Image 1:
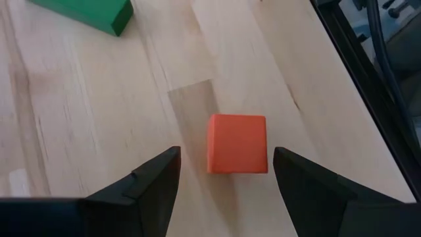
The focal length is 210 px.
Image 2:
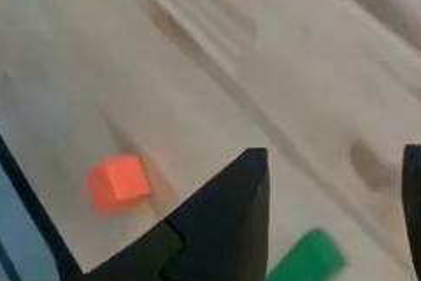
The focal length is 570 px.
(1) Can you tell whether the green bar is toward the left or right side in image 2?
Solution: right
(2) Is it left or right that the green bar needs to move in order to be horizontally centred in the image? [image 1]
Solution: right
